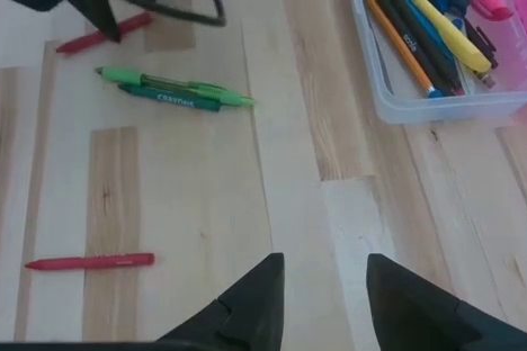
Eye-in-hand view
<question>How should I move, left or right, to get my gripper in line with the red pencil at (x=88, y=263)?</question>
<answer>left</answer>
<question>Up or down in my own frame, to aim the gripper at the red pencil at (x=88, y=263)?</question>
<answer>Down</answer>
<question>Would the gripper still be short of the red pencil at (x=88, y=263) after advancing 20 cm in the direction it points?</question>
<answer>No</answer>
